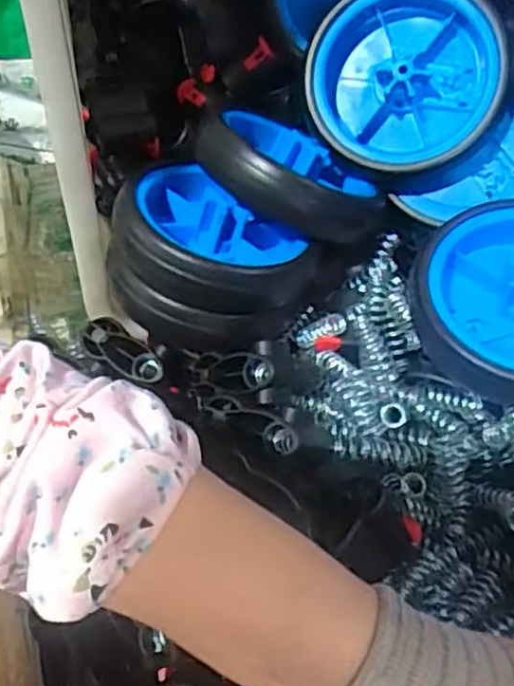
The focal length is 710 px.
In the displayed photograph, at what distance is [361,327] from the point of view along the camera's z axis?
463mm

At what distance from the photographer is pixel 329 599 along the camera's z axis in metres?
0.246

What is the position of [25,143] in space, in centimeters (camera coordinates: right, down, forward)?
(-23.8, -20.4, 71.0)

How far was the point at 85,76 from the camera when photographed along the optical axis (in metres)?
0.548

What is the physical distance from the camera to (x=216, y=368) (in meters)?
0.429

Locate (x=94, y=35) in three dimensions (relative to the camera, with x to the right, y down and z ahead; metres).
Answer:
(-0.129, -0.245, 0.550)

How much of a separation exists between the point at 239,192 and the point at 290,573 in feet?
0.858

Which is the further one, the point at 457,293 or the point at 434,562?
the point at 457,293

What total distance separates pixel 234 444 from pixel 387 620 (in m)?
0.166

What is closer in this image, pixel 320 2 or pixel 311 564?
pixel 311 564

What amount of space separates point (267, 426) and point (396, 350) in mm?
117

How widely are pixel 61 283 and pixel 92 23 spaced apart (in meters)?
0.208

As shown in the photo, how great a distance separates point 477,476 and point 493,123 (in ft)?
0.748

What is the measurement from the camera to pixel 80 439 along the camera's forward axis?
260 millimetres

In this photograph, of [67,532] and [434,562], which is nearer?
[67,532]

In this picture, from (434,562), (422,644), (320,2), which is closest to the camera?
(422,644)

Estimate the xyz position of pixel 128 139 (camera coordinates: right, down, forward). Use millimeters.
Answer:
(-100, -157, 541)

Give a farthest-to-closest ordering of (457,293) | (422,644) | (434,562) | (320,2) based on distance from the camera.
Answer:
1. (320,2)
2. (457,293)
3. (434,562)
4. (422,644)

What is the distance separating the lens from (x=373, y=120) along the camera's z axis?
489 mm

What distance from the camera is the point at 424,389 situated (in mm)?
448

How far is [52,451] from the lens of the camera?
25.9 cm

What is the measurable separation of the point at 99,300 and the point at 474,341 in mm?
251

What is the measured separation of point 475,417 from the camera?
1.415 feet
